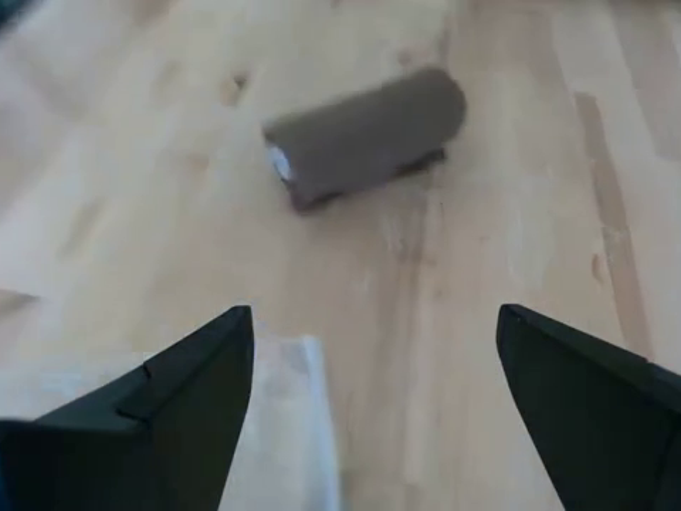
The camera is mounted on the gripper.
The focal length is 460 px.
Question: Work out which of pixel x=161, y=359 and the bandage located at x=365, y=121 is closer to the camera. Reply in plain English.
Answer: Looking at pixel x=161, y=359 and the bandage located at x=365, y=121, the camera sits closer to pixel x=161, y=359.

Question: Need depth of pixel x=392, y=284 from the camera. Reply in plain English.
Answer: The depth of pixel x=392, y=284 is 219 millimetres.

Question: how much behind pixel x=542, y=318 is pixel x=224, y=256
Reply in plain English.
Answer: Pixel x=224, y=256 is more remote from the camera than pixel x=542, y=318 by 127 millimetres.

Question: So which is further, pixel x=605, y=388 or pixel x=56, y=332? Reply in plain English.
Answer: Out of pixel x=605, y=388 and pixel x=56, y=332, the one further from the camera is pixel x=56, y=332.

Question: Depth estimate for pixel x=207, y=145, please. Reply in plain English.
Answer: The camera's distance to pixel x=207, y=145 comes out to 266 millimetres.

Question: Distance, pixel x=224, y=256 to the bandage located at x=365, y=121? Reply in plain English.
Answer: Taking depth into account, pixel x=224, y=256 and the bandage located at x=365, y=121 are 97 millimetres apart.

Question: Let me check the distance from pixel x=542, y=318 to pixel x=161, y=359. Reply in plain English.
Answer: The estimated distance from pixel x=161, y=359 to pixel x=542, y=318 is 75 millimetres.

